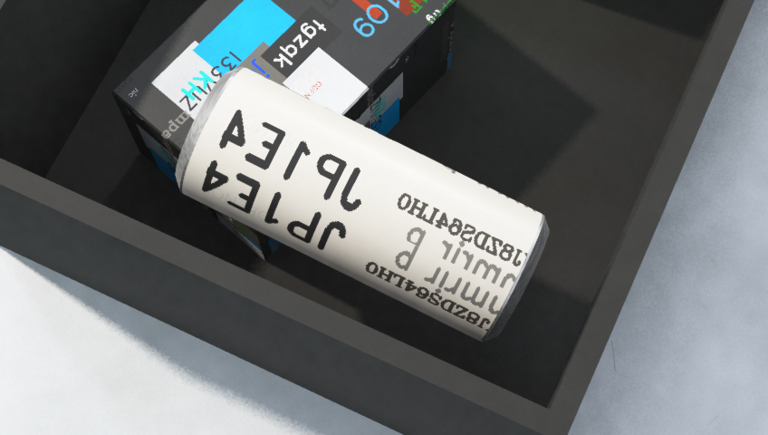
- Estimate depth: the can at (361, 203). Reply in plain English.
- It's 48.6 cm away.
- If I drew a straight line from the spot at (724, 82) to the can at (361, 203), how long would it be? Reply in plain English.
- That's roughly 22.1 cm.
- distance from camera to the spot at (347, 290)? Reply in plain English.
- About 58.9 cm from the camera.
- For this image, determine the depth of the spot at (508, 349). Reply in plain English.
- Maybe 57.9 cm.
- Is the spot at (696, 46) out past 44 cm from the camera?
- Yes
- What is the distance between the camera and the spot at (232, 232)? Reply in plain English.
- That's 59.8 cm.
